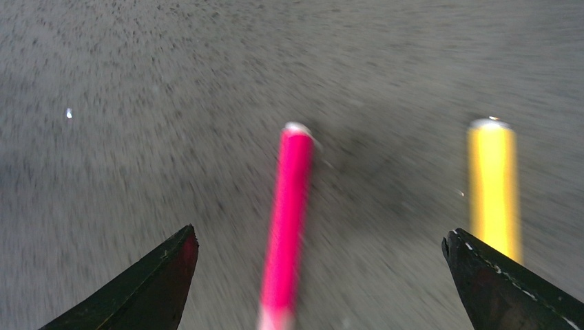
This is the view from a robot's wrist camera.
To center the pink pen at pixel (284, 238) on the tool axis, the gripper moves 14 mm left and 42 mm down.
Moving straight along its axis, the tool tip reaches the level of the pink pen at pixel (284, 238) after 44 mm.
